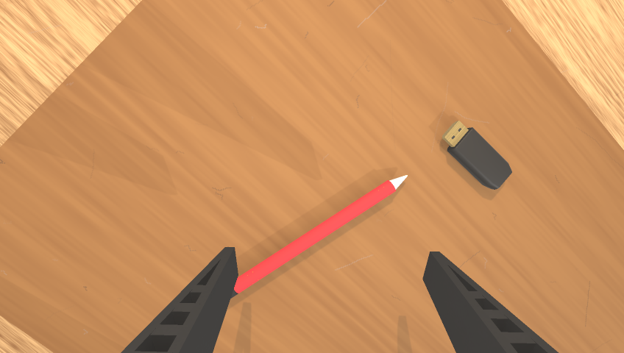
(1) Give me the depth of the pen at (316, 234). No need to be exact.
Solution: 0.15 m.
(2) i need the depth for the surface at (612, 329)
No need to be exact.
Solution: 0.18 m.
(3) Depth to the plug at (477, 155), please. No need to be exact.
Solution: 0.15 m.
(4) Guess how far the surface at (579, 52) is from the lens. No need to be exact.
Solution: 0.16 m.
(5) How far is the surface at (334, 280) away from the plug at (477, 155)? No need to be exact.
Solution: 0.12 m.
